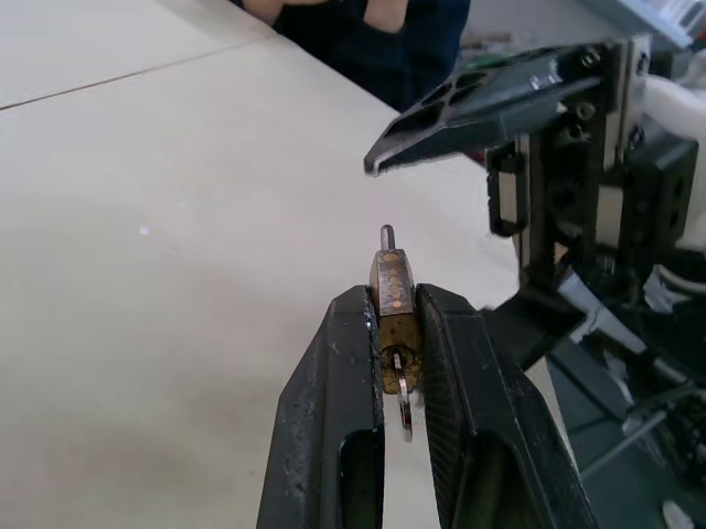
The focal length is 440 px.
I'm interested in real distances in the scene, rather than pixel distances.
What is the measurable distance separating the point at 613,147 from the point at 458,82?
4.6 cm

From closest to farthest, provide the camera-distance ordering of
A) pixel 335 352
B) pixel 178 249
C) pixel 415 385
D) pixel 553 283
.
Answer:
pixel 335 352
pixel 415 385
pixel 553 283
pixel 178 249

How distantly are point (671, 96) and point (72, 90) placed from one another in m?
0.319

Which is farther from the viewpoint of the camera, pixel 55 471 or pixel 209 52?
pixel 209 52

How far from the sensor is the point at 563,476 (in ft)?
0.184

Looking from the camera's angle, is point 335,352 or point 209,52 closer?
point 335,352

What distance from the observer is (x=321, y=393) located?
65 mm

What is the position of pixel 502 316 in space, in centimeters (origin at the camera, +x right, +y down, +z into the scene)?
(5.4, 1.8, 15.8)

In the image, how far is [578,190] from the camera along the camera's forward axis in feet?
0.427

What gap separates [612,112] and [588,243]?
0.039 m

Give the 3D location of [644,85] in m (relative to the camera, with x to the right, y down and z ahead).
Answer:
(0.077, -0.048, 0.114)

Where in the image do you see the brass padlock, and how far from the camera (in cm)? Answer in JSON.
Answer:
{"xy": [395, 303], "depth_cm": 9.2}

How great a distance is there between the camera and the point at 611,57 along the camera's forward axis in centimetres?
10.8

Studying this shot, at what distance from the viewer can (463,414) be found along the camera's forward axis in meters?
0.061

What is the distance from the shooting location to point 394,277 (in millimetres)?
99

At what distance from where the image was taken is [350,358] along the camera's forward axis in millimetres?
68

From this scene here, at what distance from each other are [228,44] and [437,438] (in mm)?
518

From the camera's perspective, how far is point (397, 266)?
4.03 inches
